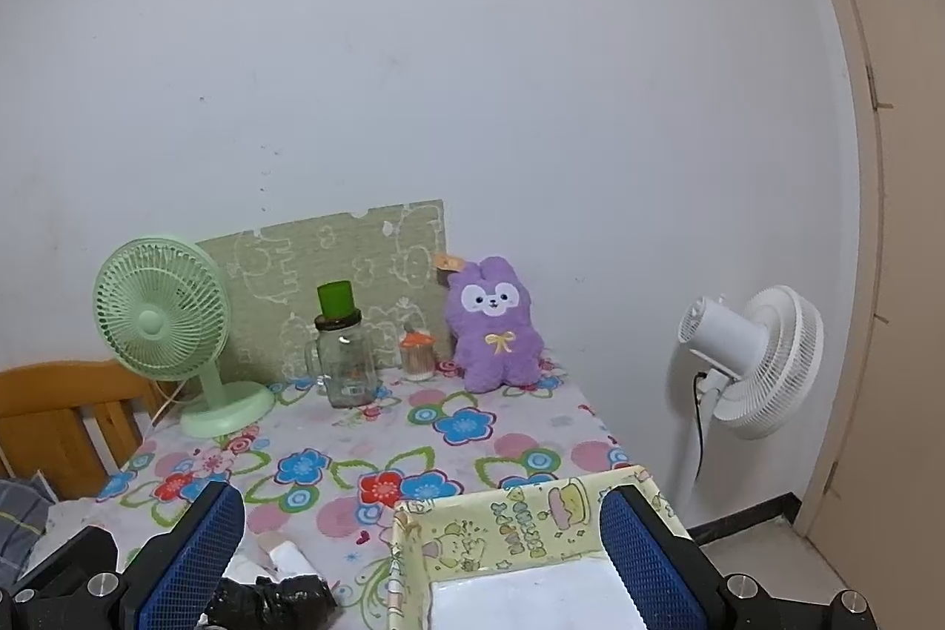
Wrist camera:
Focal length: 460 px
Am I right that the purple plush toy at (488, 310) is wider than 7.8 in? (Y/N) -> N
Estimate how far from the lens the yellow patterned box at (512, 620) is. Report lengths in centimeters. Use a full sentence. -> The yellow patterned box at (512, 620) has a depth from the camera of 30 cm.
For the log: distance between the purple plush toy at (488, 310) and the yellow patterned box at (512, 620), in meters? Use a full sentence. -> The actual distance between the purple plush toy at (488, 310) and the yellow patterned box at (512, 620) is close to 0.47 m.
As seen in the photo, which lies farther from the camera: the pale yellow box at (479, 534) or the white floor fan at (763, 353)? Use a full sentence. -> Ranking the pale yellow box at (479, 534) and the white floor fan at (763, 353) by depth, the farther comes out as the white floor fan.
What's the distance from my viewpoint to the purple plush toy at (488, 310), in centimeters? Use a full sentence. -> Along the camera's viewing axis, the purple plush toy at (488, 310) is 68 cm out.
